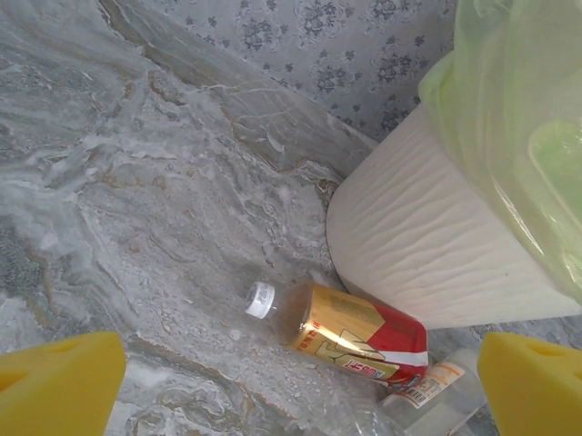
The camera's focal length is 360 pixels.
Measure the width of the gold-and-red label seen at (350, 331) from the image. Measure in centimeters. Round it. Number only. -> 7
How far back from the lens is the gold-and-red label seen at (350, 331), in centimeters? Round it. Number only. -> 31
